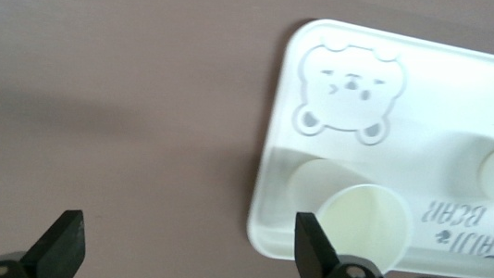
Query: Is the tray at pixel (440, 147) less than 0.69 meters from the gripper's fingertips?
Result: Yep
